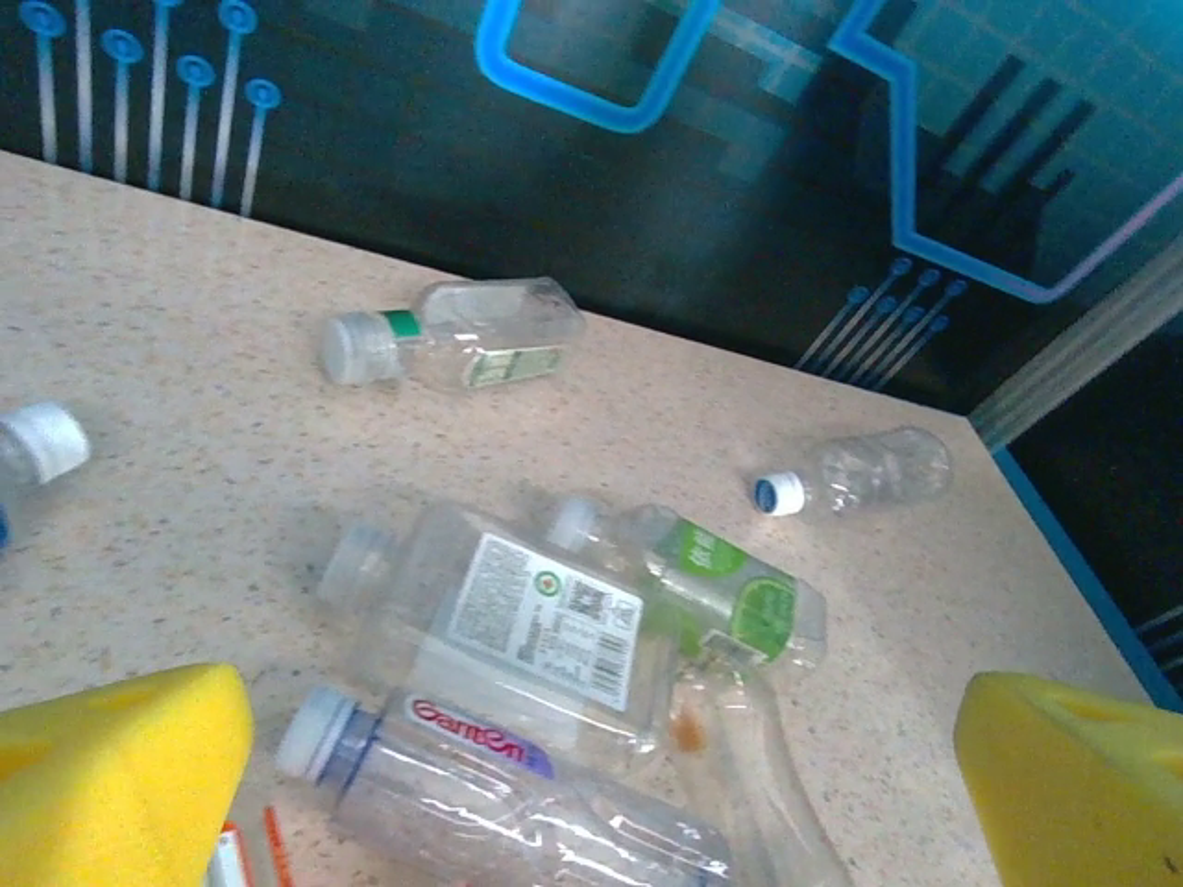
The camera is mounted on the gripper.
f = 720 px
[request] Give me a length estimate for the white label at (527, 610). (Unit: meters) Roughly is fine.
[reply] 0.08
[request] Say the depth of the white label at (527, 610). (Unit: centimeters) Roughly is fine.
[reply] 32
